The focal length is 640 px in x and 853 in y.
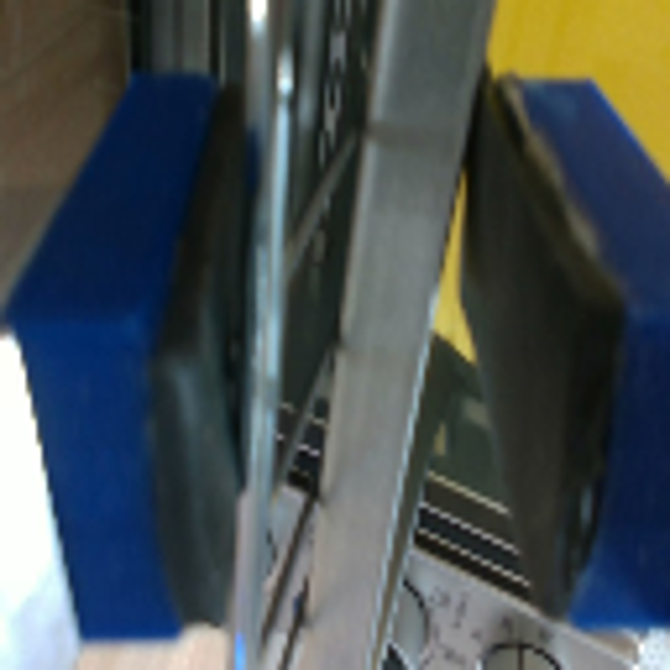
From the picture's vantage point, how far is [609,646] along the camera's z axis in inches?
9.95

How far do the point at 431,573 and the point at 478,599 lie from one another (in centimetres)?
2.0

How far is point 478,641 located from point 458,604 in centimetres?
1.5

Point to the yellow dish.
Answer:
(562,34)

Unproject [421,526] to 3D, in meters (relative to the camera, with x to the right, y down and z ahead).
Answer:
(0.035, 0.059, 0.264)

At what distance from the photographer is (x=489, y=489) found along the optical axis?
26.6cm

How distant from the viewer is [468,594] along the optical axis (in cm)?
26.4

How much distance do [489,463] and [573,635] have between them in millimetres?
58

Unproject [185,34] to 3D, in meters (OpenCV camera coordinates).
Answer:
(-0.049, -0.073, 0.211)

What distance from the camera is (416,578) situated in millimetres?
269

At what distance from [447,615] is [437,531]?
0.03 m

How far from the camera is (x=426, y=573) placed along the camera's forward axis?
0.873 ft

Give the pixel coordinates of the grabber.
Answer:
[369, 369]

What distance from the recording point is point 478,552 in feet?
0.85

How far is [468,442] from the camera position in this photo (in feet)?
0.90

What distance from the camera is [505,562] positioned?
0.26 metres
